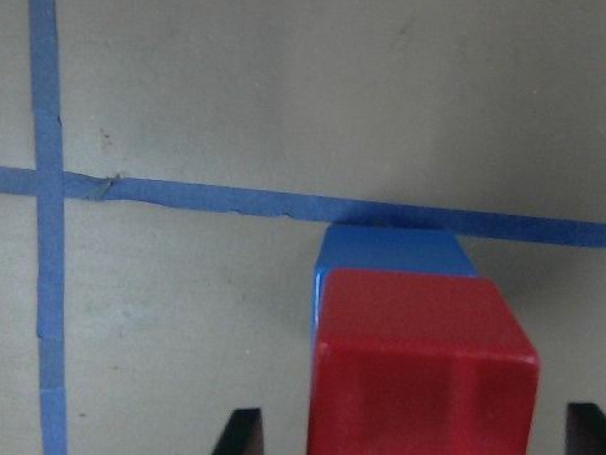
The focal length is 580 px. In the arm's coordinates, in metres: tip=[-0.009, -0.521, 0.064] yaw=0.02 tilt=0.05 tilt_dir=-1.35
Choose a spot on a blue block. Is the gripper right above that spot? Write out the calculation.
Blue block: at (391, 253)
Where the gripper would land: (411, 425)
Offset right in the picture ≈ -0.003 m
Offset up in the picture ≈ 0.040 m
Picture right, in the arm's axes = (cos(yaw), sin(yaw)) = (cos(0.02), sin(0.02)) = (1.000, 0.020)
Picture up, in the arm's axes = (-sin(yaw), cos(yaw)) = (-0.020, 1.000)
Move = offset right · picture right + offset up · picture up = -0.003 · (1.000, 0.020) + 0.040 · (-0.020, 1.000) = (-0.004, 0.040) m
Goal = tip + move = (-0.009, -0.521) + (-0.004, 0.040) = (-0.013, -0.481) m
Distance to move = √((-0.004)² + 0.040²) = 0.040 m
Lined up (within 0.02 m)? 0.040 ≥ 0.02, so no
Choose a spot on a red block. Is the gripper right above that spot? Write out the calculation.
Red block: at (421, 390)
Where the gripper would land: (411, 425)
Offset right in the picture ≈ 0.000 m
Offset up in the picture ≈ 0.025 m
Picture right, in the arm's axes = (cos(yaw), sin(yaw)) = (cos(0.02), sin(0.02)) = (1.000, 0.020)
Picture up, in the arm's axes = (-sin(yaw), cos(yaw)) = (-0.020, 1.000)
Move = offset right · picture right + offset up · picture up = 0.000 · (1.000, 0.020) + 0.025 · (-0.020, 1.000) = (-0.001, 0.025) m
Goal = tip + move = (-0.009, -0.521) + (-0.001, 0.025) = (-0.010, -0.496) m
Distance to move = √((-0.001)² + 0.025²) = 0.025 m
Lined up (within 0.02 m)? 0.025 ≥ 0.02, so no
